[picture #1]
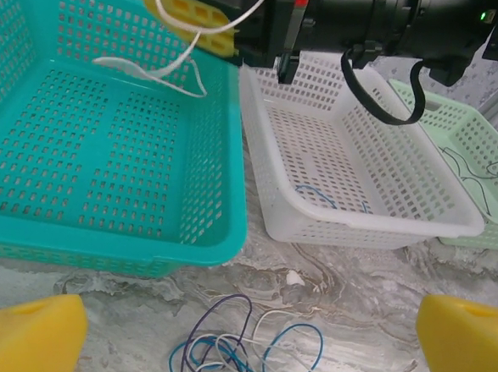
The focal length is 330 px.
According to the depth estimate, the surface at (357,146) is 21.7in from the camera.
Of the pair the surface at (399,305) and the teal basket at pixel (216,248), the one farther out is the surface at (399,305).
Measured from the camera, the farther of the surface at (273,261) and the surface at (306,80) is the surface at (306,80).
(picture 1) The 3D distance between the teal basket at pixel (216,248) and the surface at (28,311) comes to 5.6in.
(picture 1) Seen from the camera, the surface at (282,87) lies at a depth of 21.7in.
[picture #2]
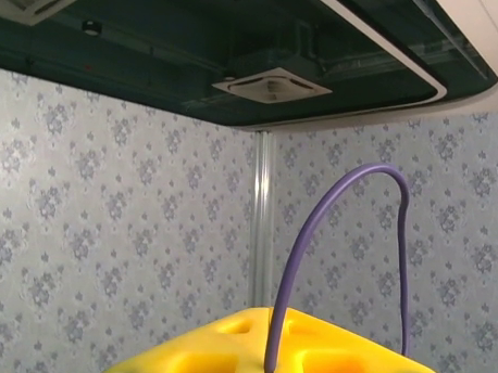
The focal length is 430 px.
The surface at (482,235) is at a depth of 28.2in.
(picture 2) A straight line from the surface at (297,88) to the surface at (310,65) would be 10.5in long.
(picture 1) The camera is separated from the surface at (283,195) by 11.0in.
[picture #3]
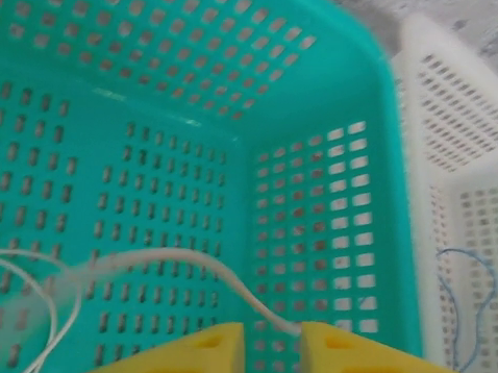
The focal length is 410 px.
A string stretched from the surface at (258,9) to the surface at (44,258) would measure 6.1in.
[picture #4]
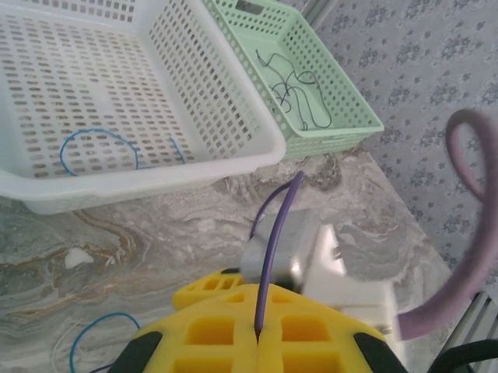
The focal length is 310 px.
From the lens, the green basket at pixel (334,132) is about 17.8in away.
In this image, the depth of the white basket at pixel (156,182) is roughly 8.6in.
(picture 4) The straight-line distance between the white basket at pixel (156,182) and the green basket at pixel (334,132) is 12.3in.
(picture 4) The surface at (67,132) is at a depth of 12.2in.
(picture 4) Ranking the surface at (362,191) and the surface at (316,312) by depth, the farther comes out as the surface at (362,191).
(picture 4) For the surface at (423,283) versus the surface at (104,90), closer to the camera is the surface at (104,90).
